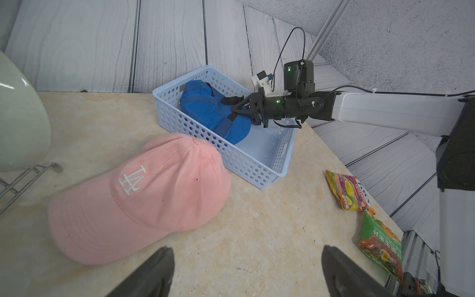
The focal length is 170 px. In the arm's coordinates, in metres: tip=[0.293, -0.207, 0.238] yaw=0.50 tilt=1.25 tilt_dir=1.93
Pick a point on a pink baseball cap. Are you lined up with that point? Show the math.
Pink baseball cap: pixel (144, 196)
Spot straight below the gripper: (184, 295)
Error right in the image ≈ -0.088 m
Error up in the image ≈ 0.091 m
Image right, in the arm's axes = (cos(yaw), sin(yaw)) = (cos(0.50), sin(0.50)) = (0.878, 0.479)
Image up, in the arm's axes = (-sin(yaw), cos(yaw)) = (-0.479, 0.878)
Move = error right × image right + error up × image up = -0.088 × (0.878, 0.479) + 0.091 × (-0.479, 0.878) = (-0.121, 0.038) m
Goal = tip + move = (0.293, -0.207) + (-0.121, 0.038) = (0.172, -0.169) m
Distance to move = √((-0.121)² + 0.038²) = 0.127 m
Lined up (within 0.02 m)? 0.127 ≥ 0.02, so no
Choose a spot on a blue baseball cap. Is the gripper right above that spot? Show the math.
Blue baseball cap: pixel (207, 108)
Spot straight below the gripper: (184, 295)
Error right in the image ≈ -0.032 m, after correcting for the viewing angle (in raw pixels, the point is right of the landing spot)
Error up in the image ≈ 0.349 m
Image right, in the arm's axes = (cos(yaw), sin(yaw)) = (cos(0.50), sin(0.50)) = (0.878, 0.479)
Image up, in the arm's axes = (-sin(yaw), cos(yaw)) = (-0.479, 0.878)
Move = error right × image right + error up × image up = -0.032 × (0.878, 0.479) + 0.349 × (-0.479, 0.878) = (-0.195, 0.291) m
Goal = tip + move = (0.293, -0.207) + (-0.195, 0.291) = (0.098, 0.084) m
Distance to move = √((-0.195)² + 0.291²) = 0.350 m
Lined up (within 0.02 m)? 0.350 ≥ 0.02, so no
